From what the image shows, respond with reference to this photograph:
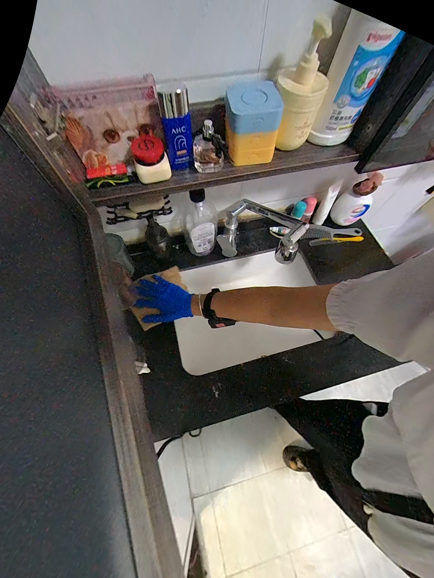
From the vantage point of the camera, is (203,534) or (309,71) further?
(203,534)

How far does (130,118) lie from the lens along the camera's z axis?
0.314 m

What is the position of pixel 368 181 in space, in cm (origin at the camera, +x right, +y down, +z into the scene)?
(43.3, -30.8, 59.8)

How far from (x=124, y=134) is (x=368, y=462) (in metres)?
0.716

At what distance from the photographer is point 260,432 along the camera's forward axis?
3.792 ft

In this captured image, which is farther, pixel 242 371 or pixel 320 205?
pixel 320 205

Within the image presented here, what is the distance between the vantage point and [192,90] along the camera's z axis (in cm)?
35.2

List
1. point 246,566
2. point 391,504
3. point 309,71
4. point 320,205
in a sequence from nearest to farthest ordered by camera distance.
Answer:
point 309,71
point 391,504
point 320,205
point 246,566

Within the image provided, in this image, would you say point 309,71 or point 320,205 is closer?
point 309,71

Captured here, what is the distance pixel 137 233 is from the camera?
60.0cm

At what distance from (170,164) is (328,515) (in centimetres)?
158.0

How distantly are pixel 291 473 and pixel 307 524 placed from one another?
211mm

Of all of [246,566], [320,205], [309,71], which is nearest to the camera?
[309,71]

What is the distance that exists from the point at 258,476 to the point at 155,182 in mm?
1382

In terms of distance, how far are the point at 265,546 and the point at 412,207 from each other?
5.501 feet

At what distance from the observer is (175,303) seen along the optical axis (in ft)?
1.889

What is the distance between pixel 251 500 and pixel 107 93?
1.550m

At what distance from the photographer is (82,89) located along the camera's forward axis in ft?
0.941

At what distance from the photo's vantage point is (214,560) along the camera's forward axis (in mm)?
936

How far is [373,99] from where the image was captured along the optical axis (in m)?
0.352

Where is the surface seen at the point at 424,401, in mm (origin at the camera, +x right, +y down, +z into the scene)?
(230, 124, 231)

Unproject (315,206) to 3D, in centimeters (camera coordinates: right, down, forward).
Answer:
(30.0, -25.2, 63.8)

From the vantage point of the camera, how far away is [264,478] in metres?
1.066
